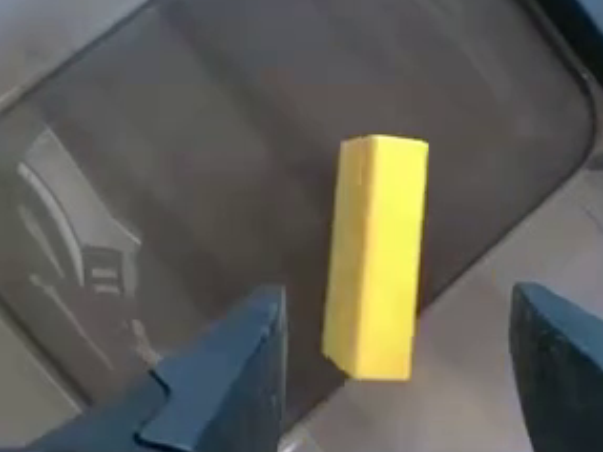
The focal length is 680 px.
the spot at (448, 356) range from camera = 20.9 cm
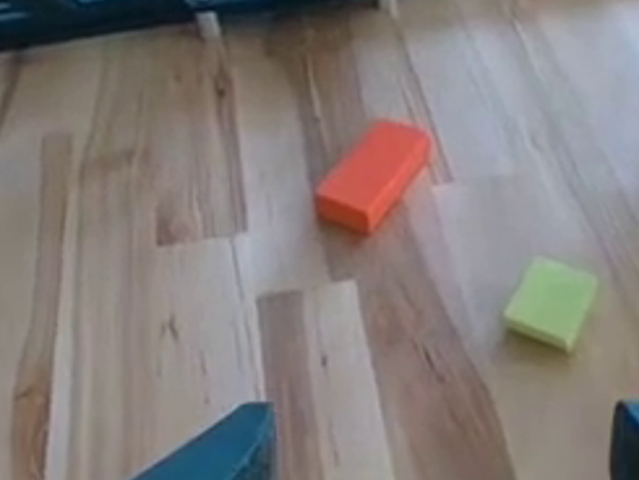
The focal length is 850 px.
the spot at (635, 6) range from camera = 49.3 cm
